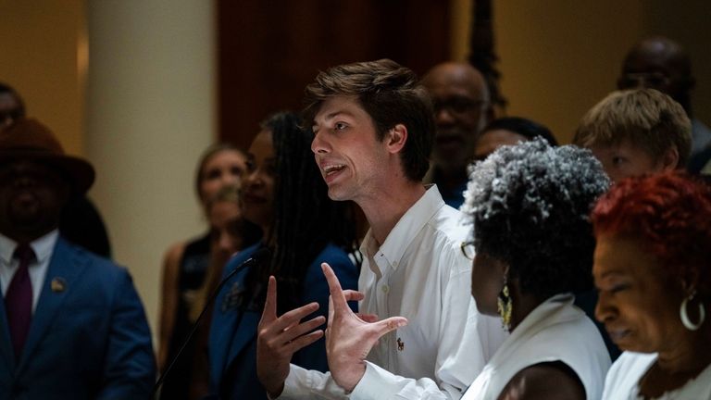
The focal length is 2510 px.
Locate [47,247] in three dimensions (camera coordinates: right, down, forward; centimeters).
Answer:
(-97, 15, 787)

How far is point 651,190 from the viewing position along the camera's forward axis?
175 inches

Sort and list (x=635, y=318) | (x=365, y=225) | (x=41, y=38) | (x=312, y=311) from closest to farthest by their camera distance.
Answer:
(x=635, y=318)
(x=312, y=311)
(x=365, y=225)
(x=41, y=38)

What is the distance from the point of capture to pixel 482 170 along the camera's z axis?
16.2 ft

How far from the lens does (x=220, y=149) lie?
10.7m

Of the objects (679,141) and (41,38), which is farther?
(41,38)

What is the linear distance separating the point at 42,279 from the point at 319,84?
6.63 ft

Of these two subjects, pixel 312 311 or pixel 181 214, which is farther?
pixel 181 214

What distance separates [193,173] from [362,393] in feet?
23.3

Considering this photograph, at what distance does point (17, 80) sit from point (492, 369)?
288 inches

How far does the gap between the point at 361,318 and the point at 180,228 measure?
6.79m

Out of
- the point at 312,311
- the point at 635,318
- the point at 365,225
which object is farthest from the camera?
the point at 365,225

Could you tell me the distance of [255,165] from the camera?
7201 mm

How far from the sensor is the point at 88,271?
7837 mm

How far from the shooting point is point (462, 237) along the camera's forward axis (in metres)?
5.78

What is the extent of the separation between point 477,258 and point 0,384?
277 centimetres

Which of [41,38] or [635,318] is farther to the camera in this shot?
[41,38]

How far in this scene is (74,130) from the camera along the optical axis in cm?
1173

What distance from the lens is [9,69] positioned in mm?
11770

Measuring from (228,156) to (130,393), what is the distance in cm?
322

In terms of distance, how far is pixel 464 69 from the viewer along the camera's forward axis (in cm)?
885

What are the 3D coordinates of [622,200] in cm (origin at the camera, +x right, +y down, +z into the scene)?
(48, 0, 447)

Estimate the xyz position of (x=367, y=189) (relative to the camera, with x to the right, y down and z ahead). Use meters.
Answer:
(0.03, -0.03, 5.89)
